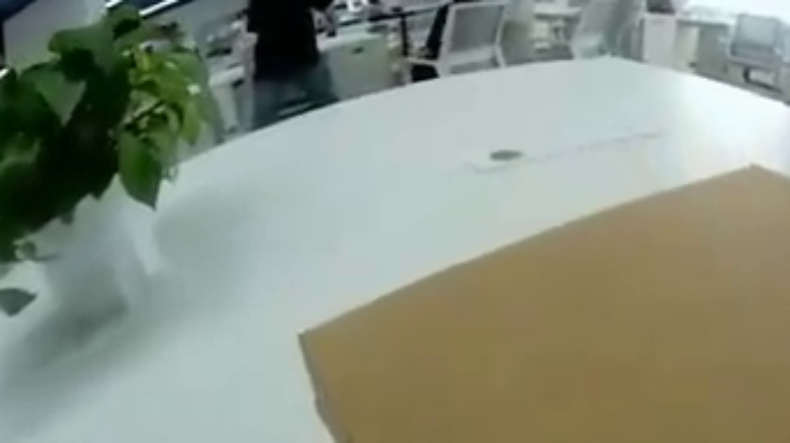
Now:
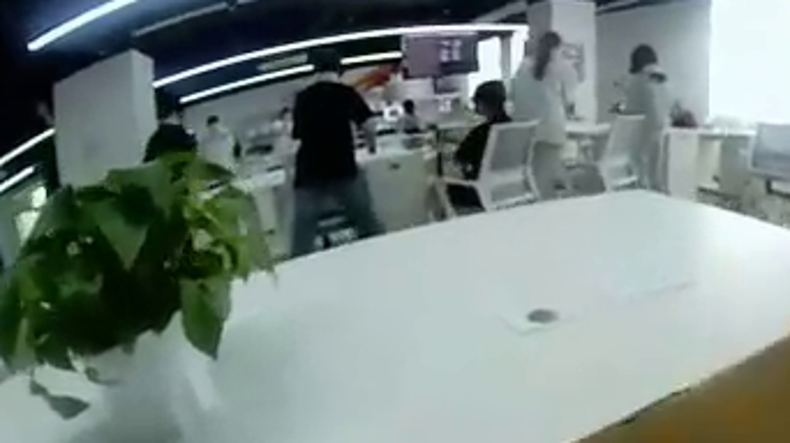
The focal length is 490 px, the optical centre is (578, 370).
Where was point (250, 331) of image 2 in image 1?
[199, 199]
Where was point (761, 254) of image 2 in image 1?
[737, 116]
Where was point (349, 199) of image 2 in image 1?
[310, 85]
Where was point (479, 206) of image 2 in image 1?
[441, 75]
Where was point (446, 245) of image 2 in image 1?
[406, 107]
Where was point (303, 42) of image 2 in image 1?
out of view
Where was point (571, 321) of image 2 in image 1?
[534, 161]
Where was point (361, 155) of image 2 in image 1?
[322, 40]
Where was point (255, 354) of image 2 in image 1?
[203, 220]
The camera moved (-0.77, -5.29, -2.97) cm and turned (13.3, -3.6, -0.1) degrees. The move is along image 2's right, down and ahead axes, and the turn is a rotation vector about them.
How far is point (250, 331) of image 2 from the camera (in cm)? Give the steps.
In image 1: (199, 199)
Lens distortion: too large to triangulate
Depth ≈ 61.6 cm
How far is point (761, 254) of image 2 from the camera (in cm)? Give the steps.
In image 1: (737, 116)
Lens distortion: too large to triangulate
Depth ≈ 84.8 cm
